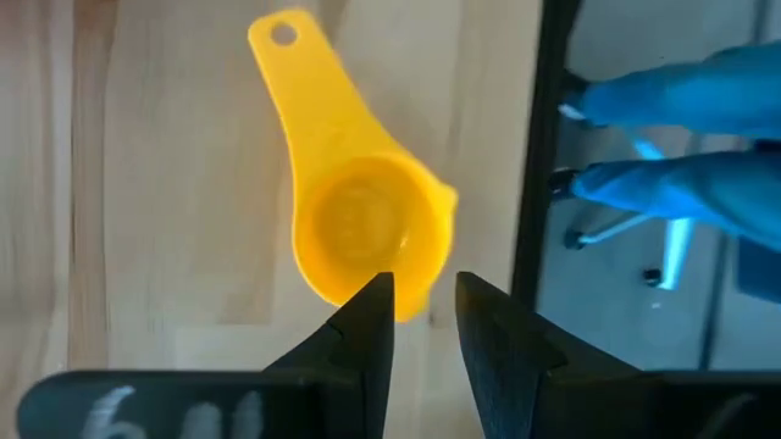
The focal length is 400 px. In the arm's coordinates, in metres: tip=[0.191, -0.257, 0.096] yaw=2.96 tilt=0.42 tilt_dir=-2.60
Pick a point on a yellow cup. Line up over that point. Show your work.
Yellow cup: pixel (372, 203)
Where the gripper would land: (361, 252)
Offset right in the picture ≈ 0.006 m
Offset up in the picture ≈ 0.022 m
Picture right, in the arm's axes = (cos(yaw), sin(yaw)) = (cos(2.96), sin(2.96)) = (-0.984, 0.181)
Picture up, in the arm's axes = (-sin(yaw), cos(yaw)) = (-0.181, -0.984)
Move = offset right * picture right + offset up * picture up = 0.006 * (-0.984, 0.181) + 0.022 * (-0.181, -0.984) = (-0.010, -0.021) m
Goal = tip + move = (0.191, -0.257) + (-0.010, -0.021) = (0.181, -0.278) m
Length of the move = sqrt((-0.010)^2 + (-0.021)^2) = 0.023 m
Already lined up (within 0.02 m)? 0.023 >= 0.02, so no
